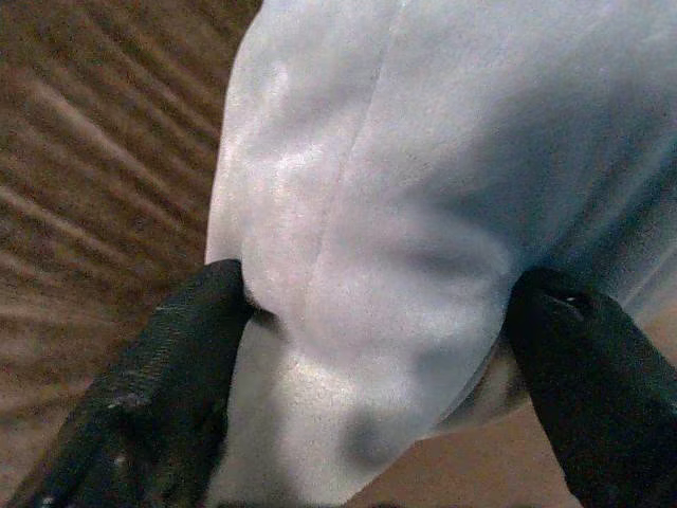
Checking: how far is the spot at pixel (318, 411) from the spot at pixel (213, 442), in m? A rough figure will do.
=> The distance is about 0.02 meters.
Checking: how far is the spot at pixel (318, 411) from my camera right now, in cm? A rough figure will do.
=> That's 8 centimeters.
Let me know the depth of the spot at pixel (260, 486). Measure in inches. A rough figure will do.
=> Around 3 inches.
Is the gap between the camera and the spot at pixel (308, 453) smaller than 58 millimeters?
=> No
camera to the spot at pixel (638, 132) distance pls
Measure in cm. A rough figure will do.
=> I'd estimate 7 centimeters.
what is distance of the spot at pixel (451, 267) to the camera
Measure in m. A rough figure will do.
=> 0.08 meters or so.
